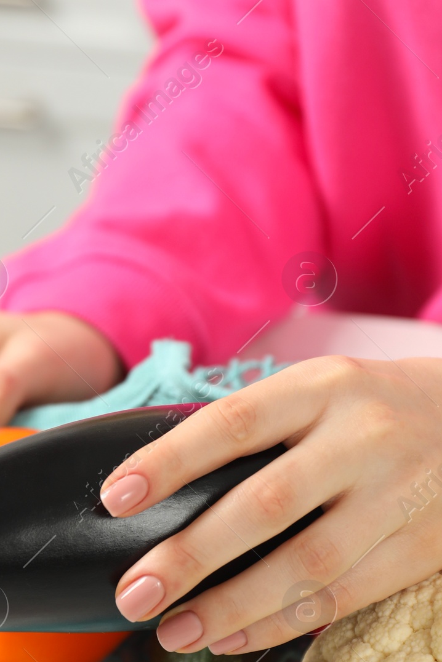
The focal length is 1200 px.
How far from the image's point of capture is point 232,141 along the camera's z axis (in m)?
0.97

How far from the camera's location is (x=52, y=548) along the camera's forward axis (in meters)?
0.52

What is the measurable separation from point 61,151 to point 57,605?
52.1 inches

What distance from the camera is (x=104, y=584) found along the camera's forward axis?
0.53m

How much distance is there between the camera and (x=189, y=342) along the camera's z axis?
905mm

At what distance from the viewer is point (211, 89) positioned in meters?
1.00

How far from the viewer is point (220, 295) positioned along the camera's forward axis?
93 cm

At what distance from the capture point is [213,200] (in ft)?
3.11

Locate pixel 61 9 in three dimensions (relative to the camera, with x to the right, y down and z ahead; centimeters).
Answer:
(-22, -44, 168)

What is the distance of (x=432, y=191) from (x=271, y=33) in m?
0.18

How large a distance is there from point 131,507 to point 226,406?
0.06m

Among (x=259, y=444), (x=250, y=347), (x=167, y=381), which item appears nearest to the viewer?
(x=259, y=444)

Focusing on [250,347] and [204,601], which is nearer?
[204,601]

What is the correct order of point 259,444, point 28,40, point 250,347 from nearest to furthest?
1. point 259,444
2. point 250,347
3. point 28,40

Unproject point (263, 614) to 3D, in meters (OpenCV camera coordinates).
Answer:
(0.02, 0.13, 0.53)

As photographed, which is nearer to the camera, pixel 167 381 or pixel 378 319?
pixel 167 381

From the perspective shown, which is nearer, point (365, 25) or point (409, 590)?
point (409, 590)

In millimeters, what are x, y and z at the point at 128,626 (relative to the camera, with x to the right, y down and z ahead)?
(-44, 140, 561)

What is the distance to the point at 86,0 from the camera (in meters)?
1.68

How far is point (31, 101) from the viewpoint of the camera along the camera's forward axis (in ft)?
5.72

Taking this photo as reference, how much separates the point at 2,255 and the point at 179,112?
3.02ft

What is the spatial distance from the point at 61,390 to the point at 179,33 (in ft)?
1.18

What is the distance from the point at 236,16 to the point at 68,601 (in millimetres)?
607
